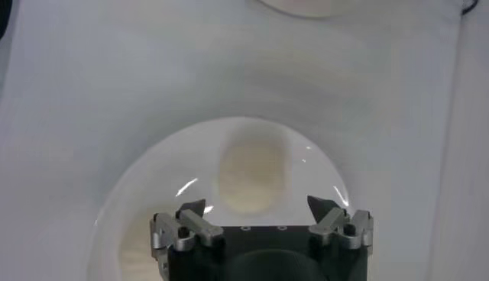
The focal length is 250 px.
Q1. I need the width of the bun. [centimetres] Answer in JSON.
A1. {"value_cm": 8.3}

